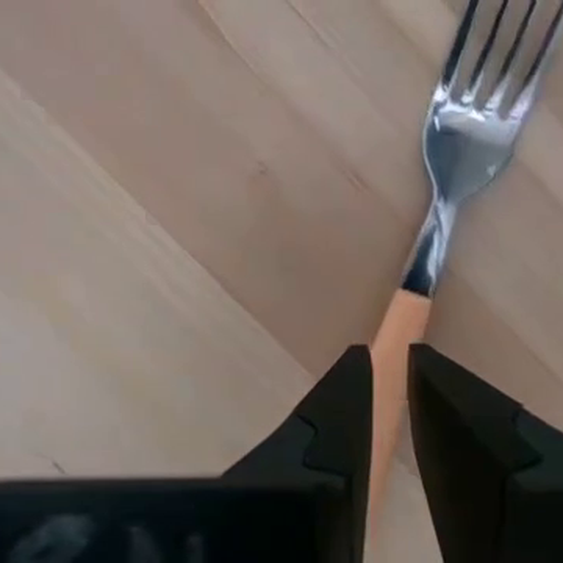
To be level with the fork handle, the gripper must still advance 0.021 m.
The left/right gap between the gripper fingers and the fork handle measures 0.005 m to the right.
